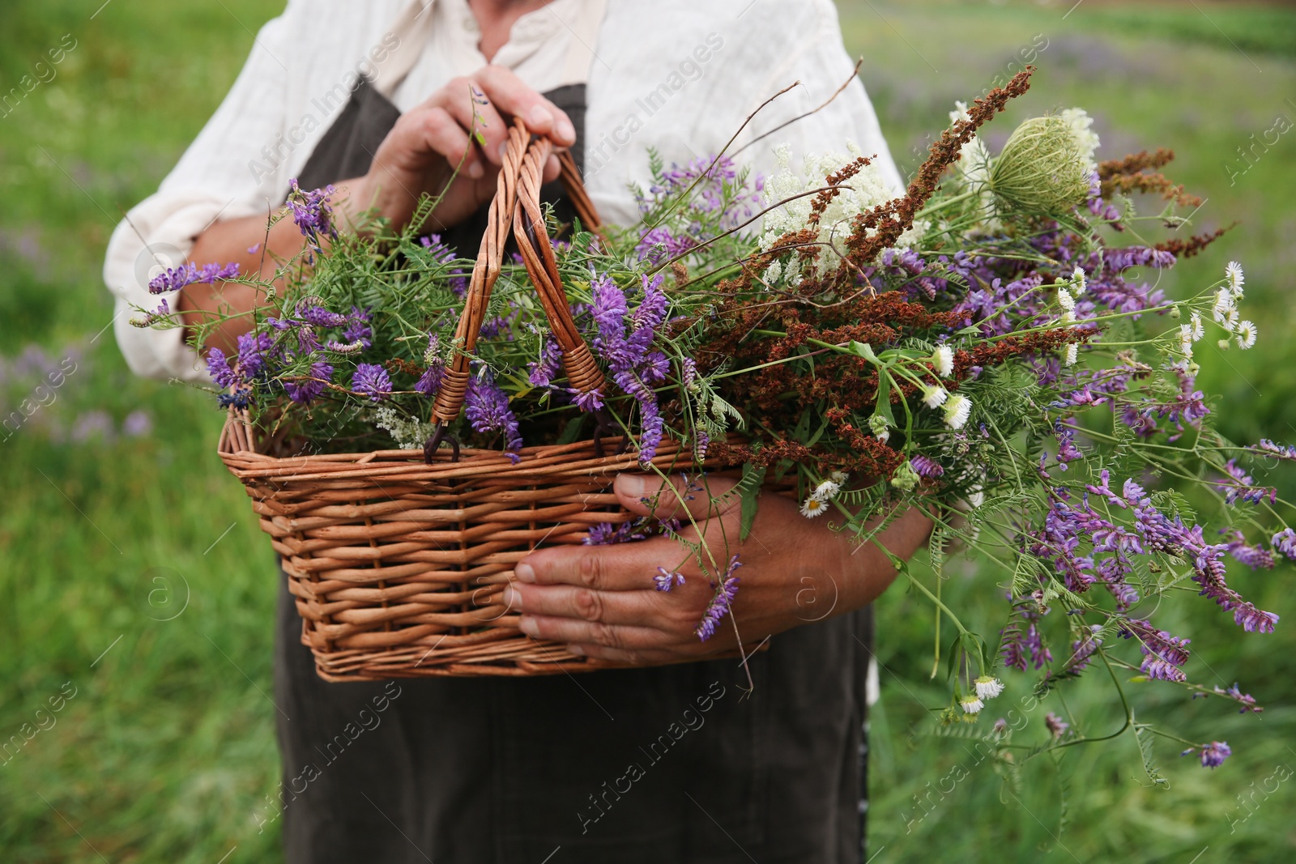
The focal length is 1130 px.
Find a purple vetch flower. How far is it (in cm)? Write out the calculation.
Pixel: (191, 276)
Endpoints: (149, 284), (237, 267)
Apparent size = sqrt((237 - 149)^2 + (284 - 267)^2) = 90 px
Real size: about 5.7 cm
Distance from the camera = focal length * real size / apparent size = 1130 * 5.7 / 90 = 71.6 cm
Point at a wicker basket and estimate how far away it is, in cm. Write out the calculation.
Pixel: (433, 505)
Endpoints: (347, 680), (585, 194)
Apparent size = sqrt((585 - 347)^2 + (680 - 194)^2) = 541 px
Real size: about 34.5 cm
Distance from the camera = focal length * real size / apparent size = 1130 * 34.5 / 541 = 72.1 cm
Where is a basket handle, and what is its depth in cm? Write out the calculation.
Pixel: (535, 261)
Endpoints: (453, 420), (543, 138)
Apparent size = sqrt((543 - 453)^2 + (420 - 138)^2) = 296 px
Real size: about 17.4 cm
Distance from the camera = focal length * real size / apparent size = 1130 * 17.4 / 296 = 66.4 cm
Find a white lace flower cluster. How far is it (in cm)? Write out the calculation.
Pixel: (831, 216)
Endpoints: (761, 237), (881, 179)
Apparent size = sqrt((881 - 761)^2 + (237 - 179)^2) = 133 px
Real size: about 8.3 cm
Distance from the camera = focal length * real size / apparent size = 1130 * 8.3 / 133 = 70.5 cm
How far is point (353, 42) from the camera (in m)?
0.99
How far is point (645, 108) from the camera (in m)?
0.88
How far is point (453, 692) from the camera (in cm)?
90.5
